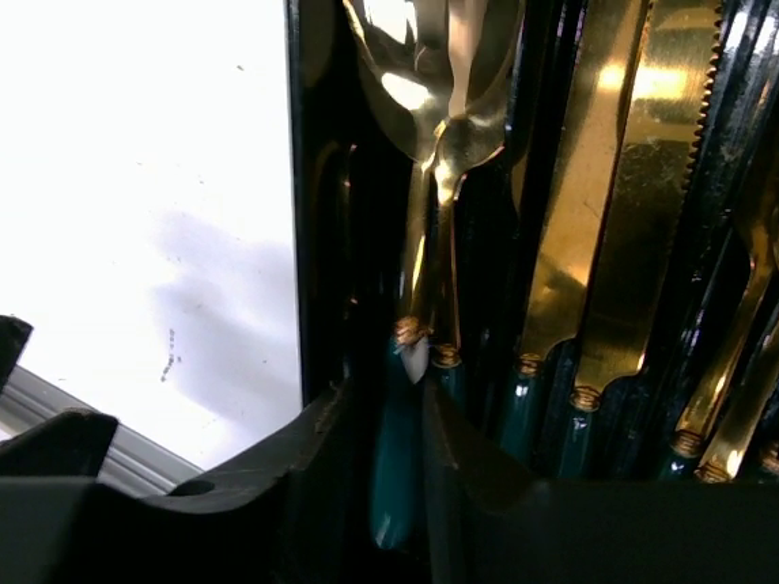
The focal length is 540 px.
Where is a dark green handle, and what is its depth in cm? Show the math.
Position in the image: (522, 397)
Opposite edges: (502, 412), (537, 419)
Size in pixels = sqrt((537 - 502)**2 + (419 - 412)**2) = 36 px
Physical size ~ 1.0 cm
Distance = focal length * physical size / size in pixels = 540 * 1.0 / 36 = 15.0 cm
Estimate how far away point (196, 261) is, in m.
0.228
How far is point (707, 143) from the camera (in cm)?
11.6
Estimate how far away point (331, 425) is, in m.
0.107
